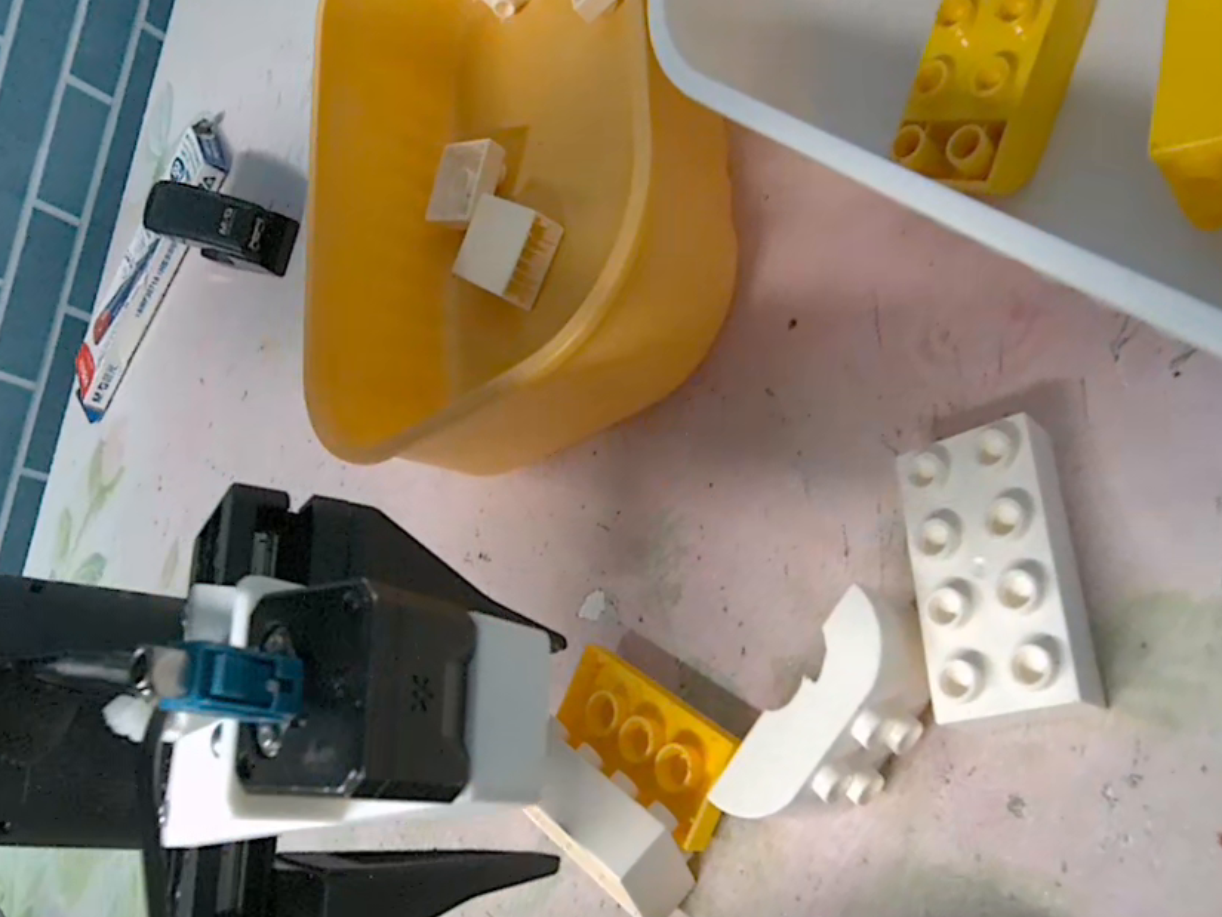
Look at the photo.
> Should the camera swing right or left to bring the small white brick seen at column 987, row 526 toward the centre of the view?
right
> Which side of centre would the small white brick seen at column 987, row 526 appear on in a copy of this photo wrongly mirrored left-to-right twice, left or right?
right
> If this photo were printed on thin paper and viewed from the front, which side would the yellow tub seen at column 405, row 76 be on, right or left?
left
